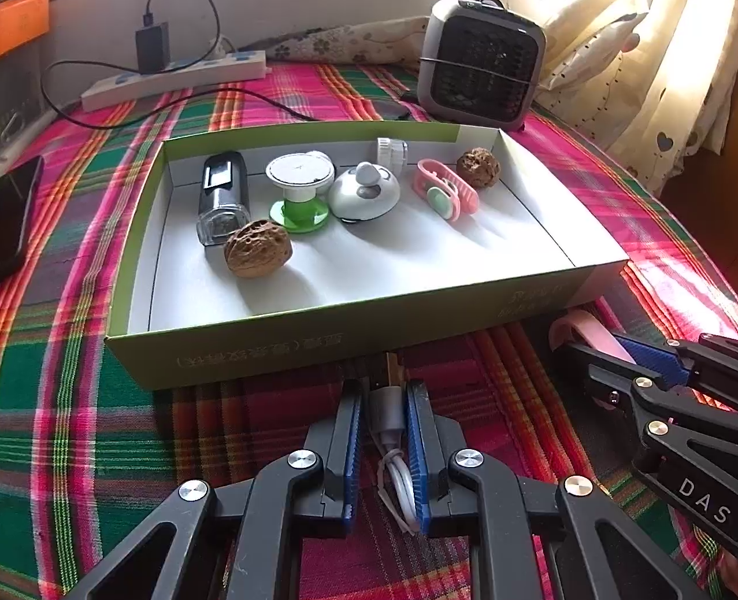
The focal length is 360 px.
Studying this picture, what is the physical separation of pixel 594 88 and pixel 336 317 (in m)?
0.82

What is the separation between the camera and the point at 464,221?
207mm

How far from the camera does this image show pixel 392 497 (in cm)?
10.4

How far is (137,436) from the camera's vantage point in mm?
106

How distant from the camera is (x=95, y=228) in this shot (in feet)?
0.56

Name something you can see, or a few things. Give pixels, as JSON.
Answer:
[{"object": "white charging cable", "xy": [392, 461]}]

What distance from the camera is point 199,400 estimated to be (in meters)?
0.12

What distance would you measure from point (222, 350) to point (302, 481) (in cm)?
5.4

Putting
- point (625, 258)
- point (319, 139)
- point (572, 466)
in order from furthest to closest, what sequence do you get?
point (319, 139), point (625, 258), point (572, 466)

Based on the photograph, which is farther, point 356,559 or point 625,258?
point 625,258

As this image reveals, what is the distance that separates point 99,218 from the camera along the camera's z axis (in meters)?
0.18

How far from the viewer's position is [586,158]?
34.2 centimetres

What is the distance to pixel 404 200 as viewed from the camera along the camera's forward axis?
0.21 metres

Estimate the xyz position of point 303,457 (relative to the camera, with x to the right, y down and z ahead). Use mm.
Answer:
(-16, 38, 79)

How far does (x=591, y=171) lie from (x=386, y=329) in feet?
1.12

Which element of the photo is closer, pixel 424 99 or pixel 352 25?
pixel 424 99

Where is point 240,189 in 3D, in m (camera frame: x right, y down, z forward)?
(-0.067, -0.057, 0.170)
